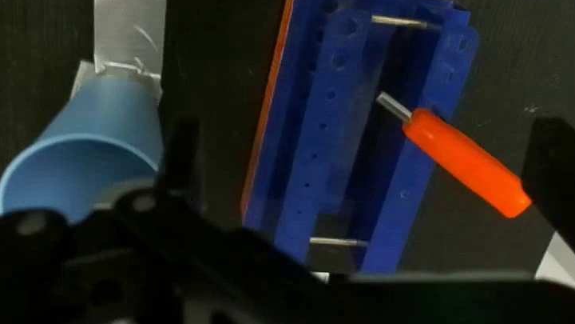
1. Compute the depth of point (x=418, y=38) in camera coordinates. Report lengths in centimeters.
The depth is 39.0 centimeters.
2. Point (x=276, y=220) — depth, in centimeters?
It's 42.3 centimeters away.
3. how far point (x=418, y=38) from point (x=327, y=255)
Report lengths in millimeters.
Best guess: 209 millimeters.
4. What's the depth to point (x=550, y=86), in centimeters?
Estimated at 47.1 centimeters.
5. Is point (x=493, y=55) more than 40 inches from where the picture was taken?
no
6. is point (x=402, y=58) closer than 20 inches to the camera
yes
